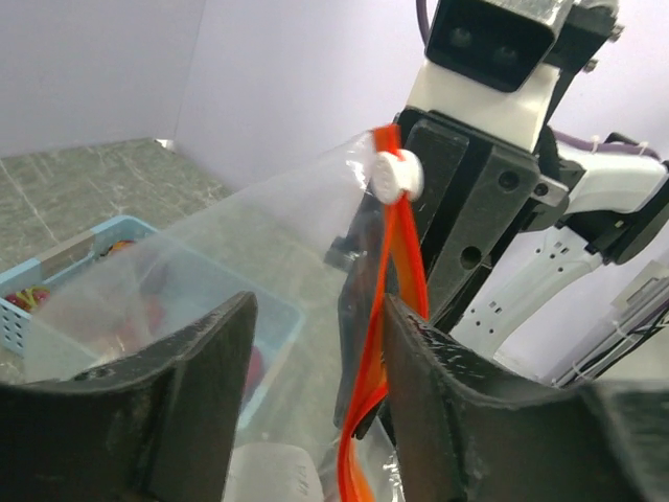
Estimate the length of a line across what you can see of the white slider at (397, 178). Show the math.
Real size ≈ 1.7 cm
Edge pixels: (397, 156), (397, 200)
Size in pixels = 200 − 156 = 44 px
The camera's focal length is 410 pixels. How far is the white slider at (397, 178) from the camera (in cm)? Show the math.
Depth = focal length × real size ÷ size in pixels = 410 × 1.7 ÷ 44 = 15.8 cm
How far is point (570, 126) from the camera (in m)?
0.656
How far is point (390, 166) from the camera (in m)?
0.153
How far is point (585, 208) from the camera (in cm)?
38.2
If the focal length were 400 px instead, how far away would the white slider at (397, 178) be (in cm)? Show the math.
Depth = focal length × real size ÷ size in pixels = 400 × 1.7 ÷ 44 = 15.5 cm
